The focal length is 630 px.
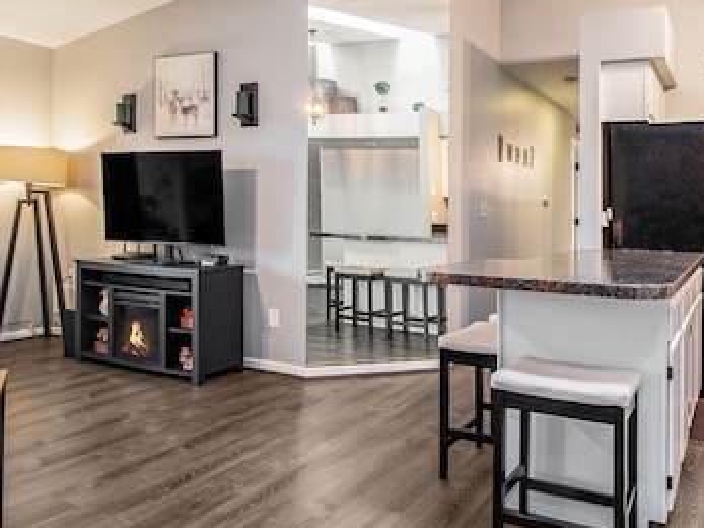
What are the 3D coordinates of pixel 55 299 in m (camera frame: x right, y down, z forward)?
(-2.57, 0.29, 6.18)

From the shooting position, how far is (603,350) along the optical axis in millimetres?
2105

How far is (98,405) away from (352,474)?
6.19ft

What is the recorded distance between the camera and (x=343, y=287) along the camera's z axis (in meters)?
4.56

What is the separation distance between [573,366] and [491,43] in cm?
381

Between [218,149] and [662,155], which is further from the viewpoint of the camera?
[218,149]

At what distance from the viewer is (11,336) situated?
593 centimetres

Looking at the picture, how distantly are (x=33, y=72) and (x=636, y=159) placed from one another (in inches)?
201

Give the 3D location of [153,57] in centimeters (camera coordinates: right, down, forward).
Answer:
(-153, -163, 521)

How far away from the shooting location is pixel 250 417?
368cm

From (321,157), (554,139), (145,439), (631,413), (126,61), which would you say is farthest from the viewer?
(554,139)

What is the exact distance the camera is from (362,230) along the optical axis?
4517mm

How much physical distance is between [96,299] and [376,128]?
2513mm

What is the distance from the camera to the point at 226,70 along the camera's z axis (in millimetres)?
4765

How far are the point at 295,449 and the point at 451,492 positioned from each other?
0.87m

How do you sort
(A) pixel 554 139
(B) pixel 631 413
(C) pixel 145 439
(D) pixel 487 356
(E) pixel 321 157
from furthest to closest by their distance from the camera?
(A) pixel 554 139 → (E) pixel 321 157 → (C) pixel 145 439 → (D) pixel 487 356 → (B) pixel 631 413

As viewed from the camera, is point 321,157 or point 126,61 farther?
point 126,61

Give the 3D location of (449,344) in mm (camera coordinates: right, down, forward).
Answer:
(435, 347, 2753)

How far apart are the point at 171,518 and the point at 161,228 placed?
2.78 meters

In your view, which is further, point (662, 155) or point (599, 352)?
point (662, 155)

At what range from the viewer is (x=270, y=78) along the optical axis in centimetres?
452

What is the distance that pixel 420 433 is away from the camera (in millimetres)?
3291

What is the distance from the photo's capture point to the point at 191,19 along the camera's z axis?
495 cm
